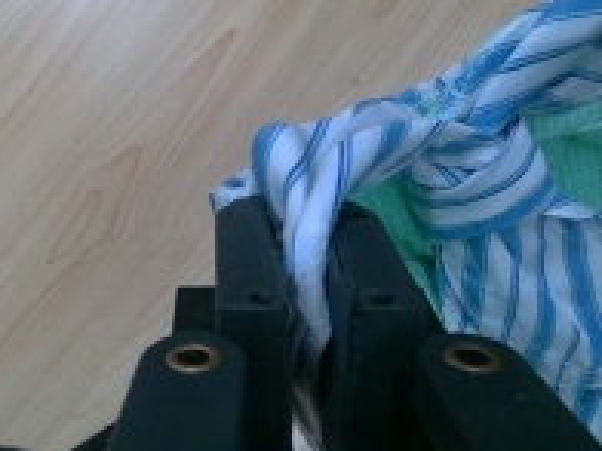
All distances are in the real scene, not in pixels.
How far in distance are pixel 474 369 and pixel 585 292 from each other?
5.5 cm

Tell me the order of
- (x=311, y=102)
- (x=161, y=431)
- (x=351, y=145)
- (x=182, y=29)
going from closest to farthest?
(x=161, y=431) → (x=351, y=145) → (x=311, y=102) → (x=182, y=29)

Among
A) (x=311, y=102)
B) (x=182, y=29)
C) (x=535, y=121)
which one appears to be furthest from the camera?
(x=182, y=29)

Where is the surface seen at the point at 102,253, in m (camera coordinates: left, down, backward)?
(0.078, 0.011, -0.256)

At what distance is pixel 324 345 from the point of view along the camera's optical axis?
8.8cm

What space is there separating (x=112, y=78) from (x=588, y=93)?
0.226 m

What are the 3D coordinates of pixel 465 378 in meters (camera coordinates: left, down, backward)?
(-0.016, 0.015, -0.068)

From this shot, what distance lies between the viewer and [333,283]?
87 millimetres

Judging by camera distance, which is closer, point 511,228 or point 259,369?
point 259,369

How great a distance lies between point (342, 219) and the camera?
0.315ft

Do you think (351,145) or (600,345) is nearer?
(351,145)

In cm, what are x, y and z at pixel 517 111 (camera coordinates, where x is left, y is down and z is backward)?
(-3.2, -1.7, -10.4)

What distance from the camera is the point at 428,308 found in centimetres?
7.7

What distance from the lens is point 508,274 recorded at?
0.115 m

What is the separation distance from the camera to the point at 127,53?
0.297m

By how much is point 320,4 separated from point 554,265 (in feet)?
0.715

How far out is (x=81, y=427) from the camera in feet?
0.747

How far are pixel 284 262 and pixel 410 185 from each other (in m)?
0.032

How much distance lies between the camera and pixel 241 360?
0.070 m

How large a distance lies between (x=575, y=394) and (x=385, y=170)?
6.5 cm

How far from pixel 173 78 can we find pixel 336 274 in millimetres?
224

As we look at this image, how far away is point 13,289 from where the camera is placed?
25.1 cm
